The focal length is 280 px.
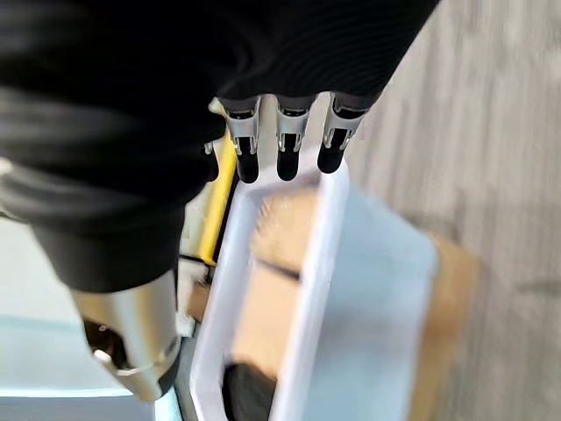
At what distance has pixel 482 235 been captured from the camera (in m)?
0.514

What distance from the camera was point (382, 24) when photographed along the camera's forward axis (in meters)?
0.063

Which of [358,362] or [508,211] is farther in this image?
[508,211]

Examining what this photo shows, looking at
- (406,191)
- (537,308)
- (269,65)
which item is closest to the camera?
(269,65)

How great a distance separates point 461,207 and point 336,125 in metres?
0.552

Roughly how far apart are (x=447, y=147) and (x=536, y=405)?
48.1cm

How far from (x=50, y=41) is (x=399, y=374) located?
503mm

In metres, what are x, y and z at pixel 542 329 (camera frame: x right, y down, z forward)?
(0.421, 0.162, 0.419)

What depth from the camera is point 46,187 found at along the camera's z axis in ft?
0.170

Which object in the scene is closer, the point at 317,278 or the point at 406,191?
the point at 317,278

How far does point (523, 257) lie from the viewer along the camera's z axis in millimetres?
456

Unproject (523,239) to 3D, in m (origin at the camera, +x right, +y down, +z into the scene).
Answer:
(0.428, 0.027, 0.461)

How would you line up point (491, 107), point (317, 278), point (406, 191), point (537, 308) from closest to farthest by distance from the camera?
point (317, 278) → point (537, 308) → point (491, 107) → point (406, 191)

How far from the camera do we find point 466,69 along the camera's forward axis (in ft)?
1.962

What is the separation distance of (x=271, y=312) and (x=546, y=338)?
1.372 ft

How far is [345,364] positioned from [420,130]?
23.01 inches

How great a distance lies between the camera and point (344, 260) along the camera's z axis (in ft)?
1.036

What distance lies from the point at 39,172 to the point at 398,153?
0.775 meters

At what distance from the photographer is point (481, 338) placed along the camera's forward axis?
48.3 cm

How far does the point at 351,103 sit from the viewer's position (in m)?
0.111

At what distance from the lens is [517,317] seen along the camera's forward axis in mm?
447

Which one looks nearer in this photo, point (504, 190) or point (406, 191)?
point (504, 190)

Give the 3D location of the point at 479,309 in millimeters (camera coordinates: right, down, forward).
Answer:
(379, 152, 494)
